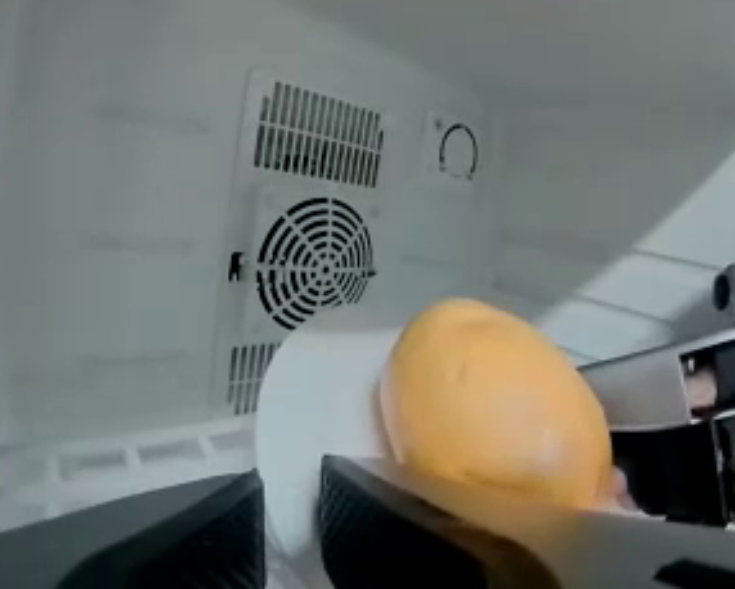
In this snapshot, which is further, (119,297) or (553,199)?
(553,199)

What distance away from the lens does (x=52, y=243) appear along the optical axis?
0.437ft

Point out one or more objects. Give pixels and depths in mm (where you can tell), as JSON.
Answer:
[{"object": "round orange-yellow food", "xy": [494, 397]}, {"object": "white fridge", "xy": [124, 1], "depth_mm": 121}, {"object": "white plate", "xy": [317, 397]}]

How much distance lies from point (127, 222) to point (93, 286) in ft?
0.11

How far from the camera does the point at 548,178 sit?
0.942 ft

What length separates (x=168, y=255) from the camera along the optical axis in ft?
0.56

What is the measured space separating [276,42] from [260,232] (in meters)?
0.10

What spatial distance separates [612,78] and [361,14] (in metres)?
0.15

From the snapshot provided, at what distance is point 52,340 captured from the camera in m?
0.14

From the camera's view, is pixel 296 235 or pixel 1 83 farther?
pixel 296 235

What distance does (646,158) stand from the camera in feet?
0.77

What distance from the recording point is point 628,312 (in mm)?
252

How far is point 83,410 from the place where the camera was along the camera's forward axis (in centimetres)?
16.0

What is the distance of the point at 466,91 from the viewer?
26.7cm

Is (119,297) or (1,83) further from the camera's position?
(119,297)

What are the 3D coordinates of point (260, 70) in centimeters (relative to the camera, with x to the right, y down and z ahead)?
(-5.2, -11.4, 17.3)

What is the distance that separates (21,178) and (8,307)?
0.06 m

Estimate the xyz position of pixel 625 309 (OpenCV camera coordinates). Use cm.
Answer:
(18.0, 1.2, 25.3)
